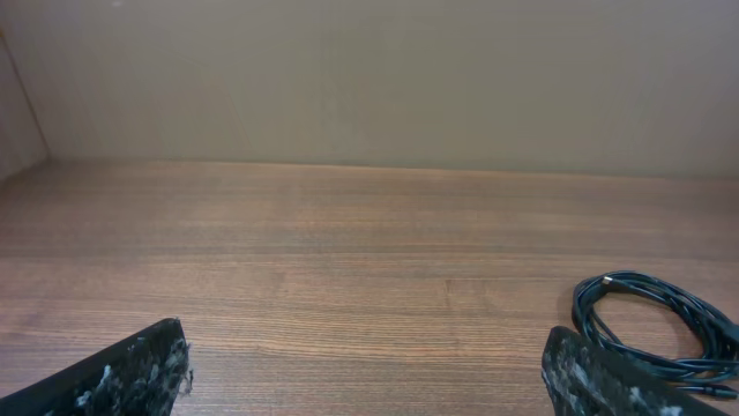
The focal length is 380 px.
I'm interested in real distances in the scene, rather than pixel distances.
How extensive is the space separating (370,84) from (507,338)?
1.353 feet

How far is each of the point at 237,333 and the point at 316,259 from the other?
118mm

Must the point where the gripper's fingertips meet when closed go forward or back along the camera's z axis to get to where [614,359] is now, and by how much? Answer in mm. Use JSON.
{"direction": "back", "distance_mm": 22}

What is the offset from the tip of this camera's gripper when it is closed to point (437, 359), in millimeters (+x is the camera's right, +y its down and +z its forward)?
(54, 86, 201)

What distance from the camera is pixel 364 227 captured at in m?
0.464

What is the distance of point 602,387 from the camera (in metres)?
0.073

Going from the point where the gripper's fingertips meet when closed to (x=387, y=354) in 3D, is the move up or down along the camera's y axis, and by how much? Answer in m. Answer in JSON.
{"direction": "down", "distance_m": 0.083}

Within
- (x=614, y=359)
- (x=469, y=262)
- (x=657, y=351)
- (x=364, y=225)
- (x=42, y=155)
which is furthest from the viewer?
(x=42, y=155)

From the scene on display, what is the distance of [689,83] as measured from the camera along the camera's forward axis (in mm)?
562

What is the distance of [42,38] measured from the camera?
550 millimetres

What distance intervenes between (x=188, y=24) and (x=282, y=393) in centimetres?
52.1

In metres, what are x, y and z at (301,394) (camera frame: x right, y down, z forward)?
(-0.049, 0.133, 0.267)

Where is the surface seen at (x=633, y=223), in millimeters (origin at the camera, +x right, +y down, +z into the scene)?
(347, 19, 488)

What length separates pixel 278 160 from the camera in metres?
0.638

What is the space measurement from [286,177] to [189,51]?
23.5 cm

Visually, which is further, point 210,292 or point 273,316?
point 210,292

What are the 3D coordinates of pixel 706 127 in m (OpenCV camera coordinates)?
(0.539, -0.130, 0.594)

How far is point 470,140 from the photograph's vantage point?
0.614 metres

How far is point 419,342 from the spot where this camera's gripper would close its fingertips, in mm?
233

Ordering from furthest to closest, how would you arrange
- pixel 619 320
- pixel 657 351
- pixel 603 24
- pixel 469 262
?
pixel 603 24 > pixel 469 262 > pixel 619 320 > pixel 657 351

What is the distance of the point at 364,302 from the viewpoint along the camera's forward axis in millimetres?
351

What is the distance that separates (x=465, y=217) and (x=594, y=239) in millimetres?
154

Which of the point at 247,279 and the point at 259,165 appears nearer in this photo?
the point at 247,279

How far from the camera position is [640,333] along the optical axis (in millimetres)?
325

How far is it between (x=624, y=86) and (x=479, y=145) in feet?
0.750

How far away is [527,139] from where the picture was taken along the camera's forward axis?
61.1 centimetres

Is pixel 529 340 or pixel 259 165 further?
pixel 259 165
